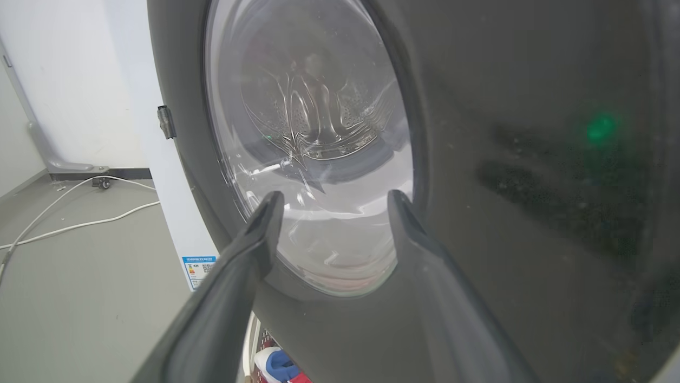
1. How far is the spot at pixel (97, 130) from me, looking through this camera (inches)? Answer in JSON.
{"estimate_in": 37.1}
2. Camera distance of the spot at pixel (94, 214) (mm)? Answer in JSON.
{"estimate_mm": 881}
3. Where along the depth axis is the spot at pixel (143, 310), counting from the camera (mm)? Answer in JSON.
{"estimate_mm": 610}
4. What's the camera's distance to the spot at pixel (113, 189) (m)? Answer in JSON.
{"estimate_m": 1.015}
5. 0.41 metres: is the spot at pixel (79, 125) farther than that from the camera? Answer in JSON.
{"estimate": true}
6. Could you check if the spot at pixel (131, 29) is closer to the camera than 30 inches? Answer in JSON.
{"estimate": true}
